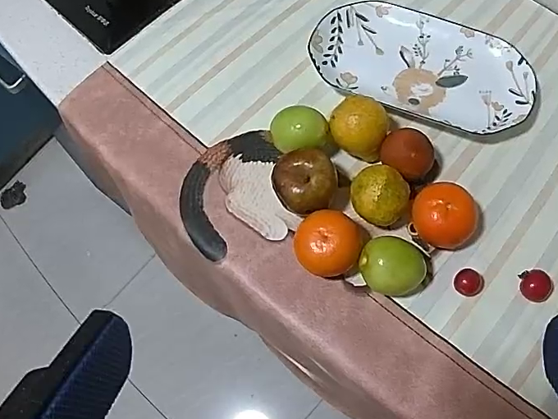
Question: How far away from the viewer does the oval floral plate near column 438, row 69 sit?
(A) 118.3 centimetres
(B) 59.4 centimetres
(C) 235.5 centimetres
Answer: (B)

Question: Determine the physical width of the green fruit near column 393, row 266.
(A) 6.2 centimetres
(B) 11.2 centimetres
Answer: (A)

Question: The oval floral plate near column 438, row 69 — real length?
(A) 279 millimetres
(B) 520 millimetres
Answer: (A)

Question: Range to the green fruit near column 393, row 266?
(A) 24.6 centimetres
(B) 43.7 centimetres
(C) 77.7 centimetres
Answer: (B)

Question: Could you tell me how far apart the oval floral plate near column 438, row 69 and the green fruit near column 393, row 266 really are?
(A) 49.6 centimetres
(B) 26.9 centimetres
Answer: (B)

